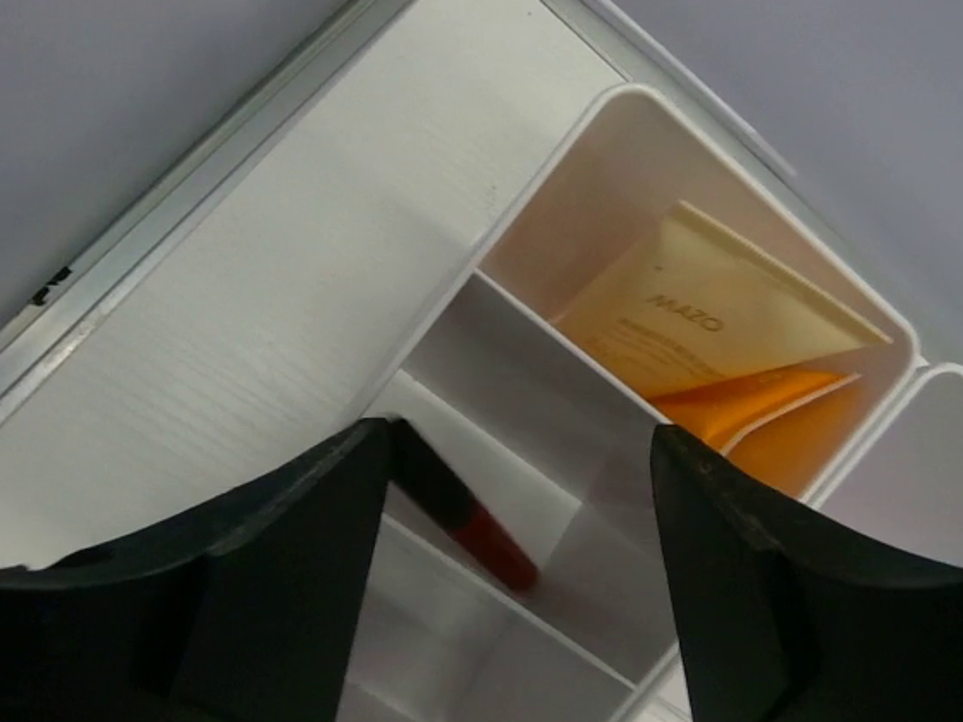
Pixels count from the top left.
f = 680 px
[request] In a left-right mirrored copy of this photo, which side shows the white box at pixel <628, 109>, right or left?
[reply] Left.
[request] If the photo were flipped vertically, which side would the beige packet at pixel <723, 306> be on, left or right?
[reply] Right.
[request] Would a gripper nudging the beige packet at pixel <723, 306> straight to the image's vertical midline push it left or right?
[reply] Left.
